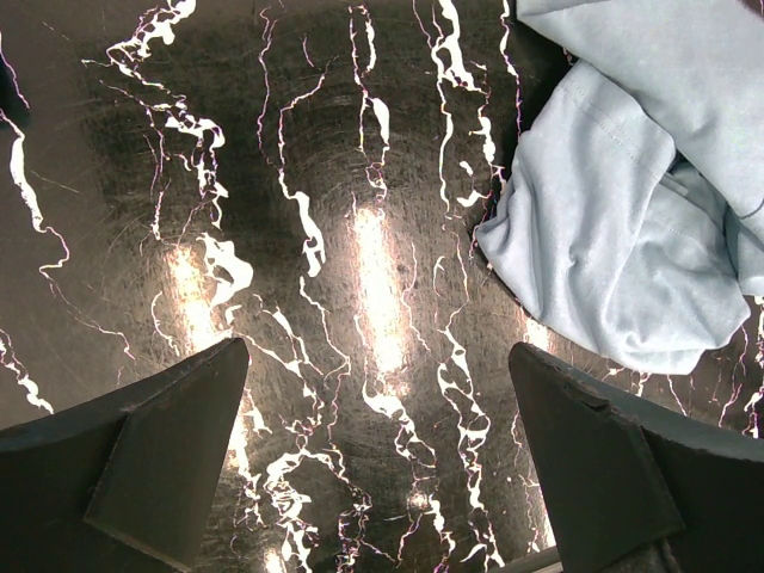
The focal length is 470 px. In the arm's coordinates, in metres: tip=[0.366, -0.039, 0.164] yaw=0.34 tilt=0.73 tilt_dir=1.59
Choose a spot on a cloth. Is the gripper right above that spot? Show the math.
Cloth: at (624, 235)
Going straight down, the gripper lands at: (313, 278)
Offset right in the image: about 0.193 m
Offset up in the image: about 0.030 m
Image right, in the arm's axes = (cos(yaw), sin(yaw)) = (cos(0.34), sin(0.34)) = (0.943, 0.333)
Image up, in the arm's axes = (-sin(yaw), cos(yaw)) = (-0.333, 0.943)
Move = offset right * image right + offset up * image up = 0.193 * (0.943, 0.333) + 0.030 * (-0.333, 0.943) = (0.172, 0.093) m
Goal = tip + move = (0.366, -0.039) + (0.172, 0.093) = (0.538, 0.054) m
Length of the move = sqrt(0.172^2 + 0.093^2) = 0.196 m
Lined up (within 0.02 m)? 0.196 >= 0.02, so no
